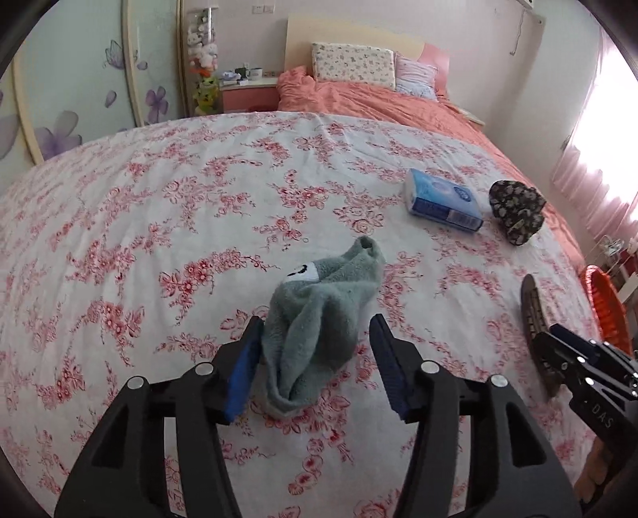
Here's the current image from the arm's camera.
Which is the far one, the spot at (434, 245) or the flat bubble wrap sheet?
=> The camera can't see the flat bubble wrap sheet from here.
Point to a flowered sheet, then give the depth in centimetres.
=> (159, 239), 15.6 cm
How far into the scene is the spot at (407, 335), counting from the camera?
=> Close to 13.5 cm.
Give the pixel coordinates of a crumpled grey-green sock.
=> (314, 287)
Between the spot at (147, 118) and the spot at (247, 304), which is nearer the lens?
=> The spot at (247, 304), by the look of it.
